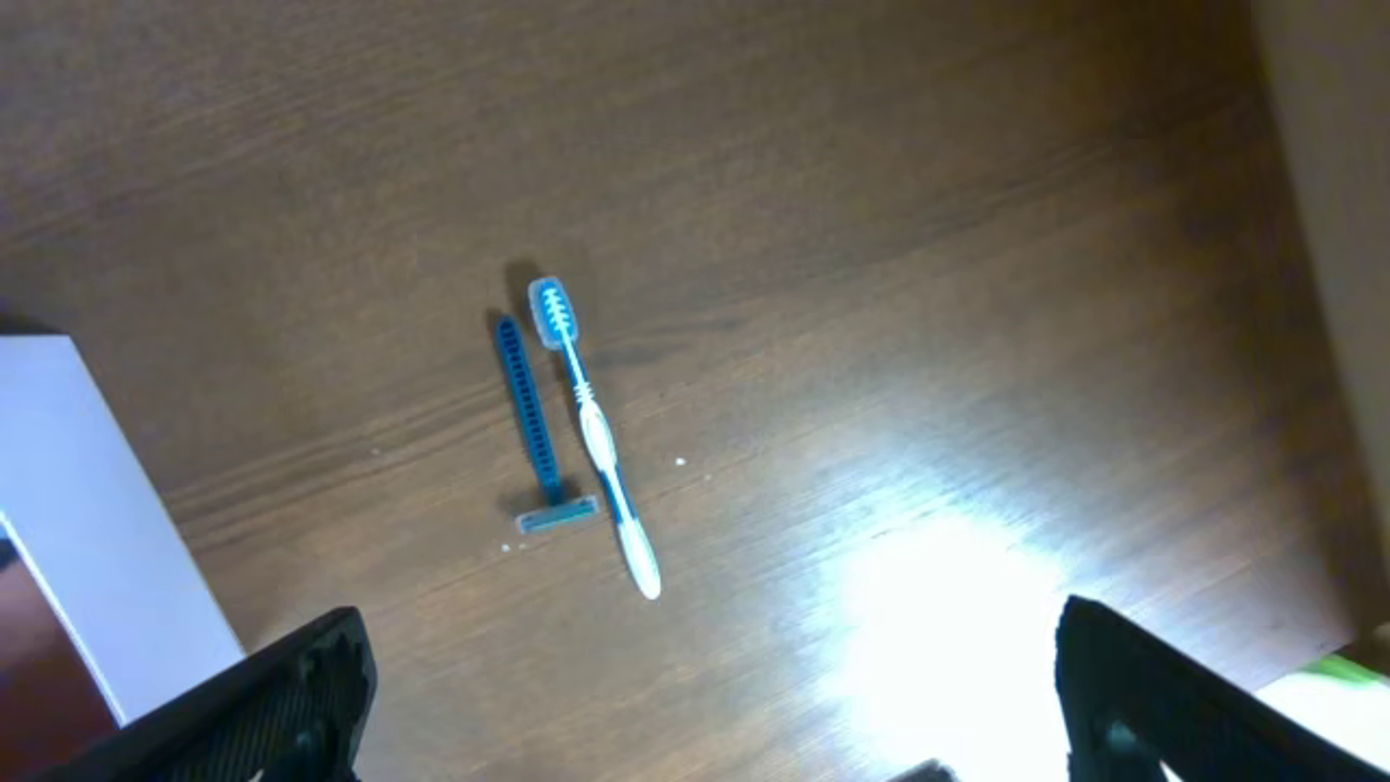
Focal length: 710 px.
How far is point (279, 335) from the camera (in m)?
0.364
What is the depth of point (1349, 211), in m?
0.444
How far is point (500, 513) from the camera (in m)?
0.391
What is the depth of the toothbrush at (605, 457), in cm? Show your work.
True size ≈ 19.1 cm
Endpoints: (539, 278), (657, 594)
Apparent size = √((657 - 539)² + (594 - 278)²) = 337 px
Depth = focal length × true size / apparent size = 710 × 19.1 / 337 = 40.2 cm
